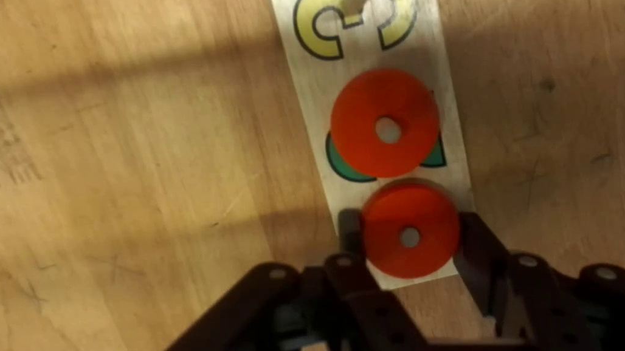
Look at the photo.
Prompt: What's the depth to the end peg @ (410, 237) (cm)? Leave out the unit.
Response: 15.9

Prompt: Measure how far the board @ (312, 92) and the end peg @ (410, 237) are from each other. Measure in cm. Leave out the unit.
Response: 6.4

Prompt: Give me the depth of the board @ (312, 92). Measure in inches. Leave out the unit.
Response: 6.6

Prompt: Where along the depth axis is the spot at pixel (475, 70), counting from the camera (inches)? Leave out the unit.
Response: 6.5

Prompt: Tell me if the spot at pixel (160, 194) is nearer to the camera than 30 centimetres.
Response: yes

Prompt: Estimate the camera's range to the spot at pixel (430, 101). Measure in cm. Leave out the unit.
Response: 14.9

